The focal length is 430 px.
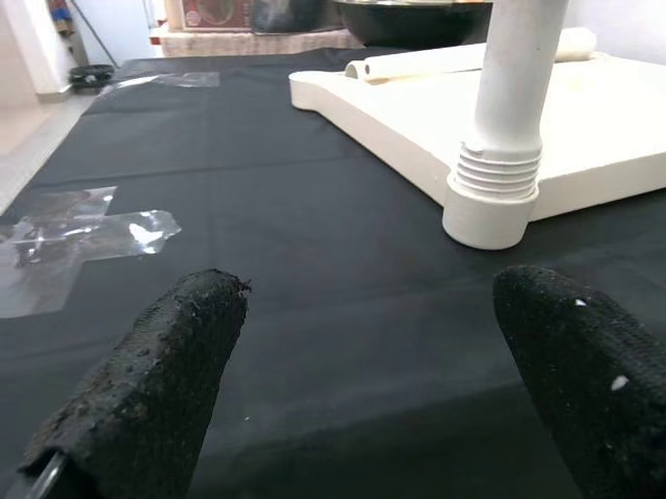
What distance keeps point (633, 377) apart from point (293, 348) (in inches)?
6.21

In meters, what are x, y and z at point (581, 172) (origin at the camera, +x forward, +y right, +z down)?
(0.268, 0.157, -0.052)

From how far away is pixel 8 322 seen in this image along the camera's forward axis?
21.4cm

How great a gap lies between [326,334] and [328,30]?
110.4 cm

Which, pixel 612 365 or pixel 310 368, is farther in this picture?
pixel 310 368

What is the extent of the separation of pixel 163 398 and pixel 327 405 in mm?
124

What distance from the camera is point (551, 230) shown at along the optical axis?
284 mm

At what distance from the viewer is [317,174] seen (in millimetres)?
364

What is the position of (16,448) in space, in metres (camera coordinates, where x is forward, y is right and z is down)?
(0.160, -0.123, 0.075)

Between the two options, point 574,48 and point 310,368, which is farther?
point 574,48

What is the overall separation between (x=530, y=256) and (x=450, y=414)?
12.7 cm

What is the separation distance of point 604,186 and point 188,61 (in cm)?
71.2

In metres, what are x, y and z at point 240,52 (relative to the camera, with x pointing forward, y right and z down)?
(1.086, -0.250, -0.520)

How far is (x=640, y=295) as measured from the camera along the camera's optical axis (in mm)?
231

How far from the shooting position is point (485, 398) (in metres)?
0.18

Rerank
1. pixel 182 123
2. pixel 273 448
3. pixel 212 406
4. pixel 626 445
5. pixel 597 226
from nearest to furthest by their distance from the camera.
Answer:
pixel 626 445, pixel 212 406, pixel 273 448, pixel 597 226, pixel 182 123

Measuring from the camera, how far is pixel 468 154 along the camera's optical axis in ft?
0.78

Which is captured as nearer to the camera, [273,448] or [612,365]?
[612,365]

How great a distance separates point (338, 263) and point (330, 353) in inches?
2.80

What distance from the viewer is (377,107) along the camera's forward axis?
384mm

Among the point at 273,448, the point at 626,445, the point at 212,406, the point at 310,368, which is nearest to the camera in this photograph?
the point at 626,445

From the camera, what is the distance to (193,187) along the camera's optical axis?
1.127 feet

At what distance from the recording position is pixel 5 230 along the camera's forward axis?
28.4 centimetres
